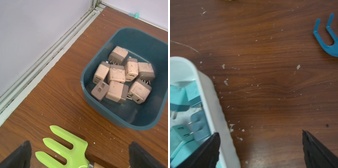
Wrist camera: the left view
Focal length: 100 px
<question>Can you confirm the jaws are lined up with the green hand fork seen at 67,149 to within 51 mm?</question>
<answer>Nope</answer>
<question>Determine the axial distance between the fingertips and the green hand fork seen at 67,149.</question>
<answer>Approximately 5.8 cm</answer>
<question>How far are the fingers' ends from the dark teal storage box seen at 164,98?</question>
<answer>Approximately 19.6 cm</answer>
